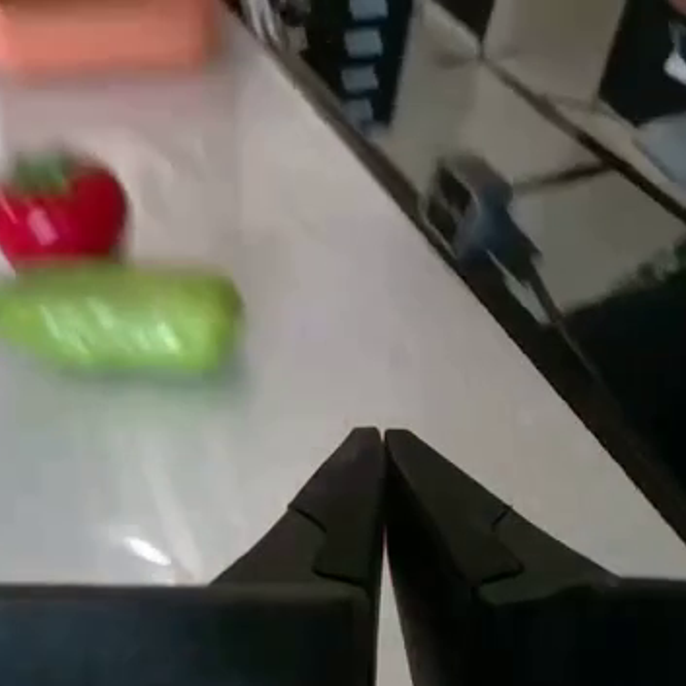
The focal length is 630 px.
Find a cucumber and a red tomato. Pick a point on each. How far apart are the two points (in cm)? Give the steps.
Cucumber: at (103, 317), depth ~ 27.7 cm
Red tomato: at (57, 210), depth ~ 29.6 cm
Difference across the image ~ 5.9 cm
Depth difference = 29.6 - 27.7 = 1.9 cm
Distance = sqrt(difference across the image**2 + depth difference**2) = sqrt(5.9**2 + 1.9**2) = 6.2 cm
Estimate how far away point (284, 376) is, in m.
0.316
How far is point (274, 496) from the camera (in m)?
0.271
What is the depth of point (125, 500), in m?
0.264
